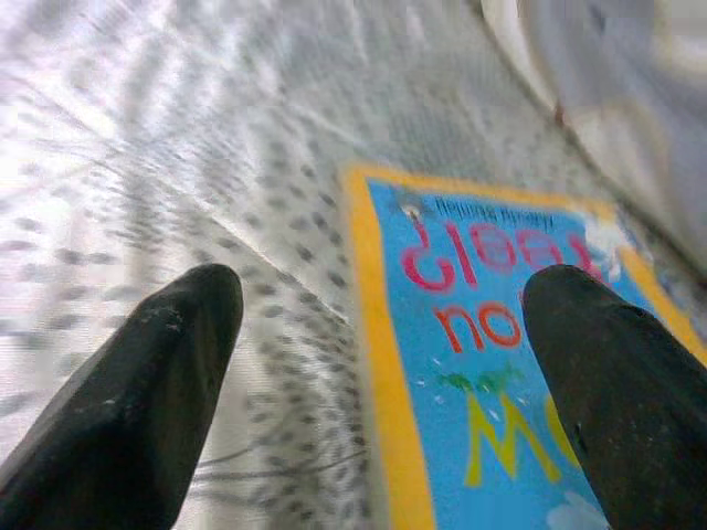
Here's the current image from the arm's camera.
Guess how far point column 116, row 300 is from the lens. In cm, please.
I'd estimate 15.3 centimetres.

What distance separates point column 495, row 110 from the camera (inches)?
I'd estimate 11.7 inches.

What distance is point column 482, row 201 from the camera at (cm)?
Looks like 22.3 centimetres.

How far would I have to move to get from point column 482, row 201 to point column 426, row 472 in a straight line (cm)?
Estimated: 13.7 centimetres.

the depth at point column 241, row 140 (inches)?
Roughly 8.7 inches from the viewpoint.

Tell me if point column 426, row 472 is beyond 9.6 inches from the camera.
No

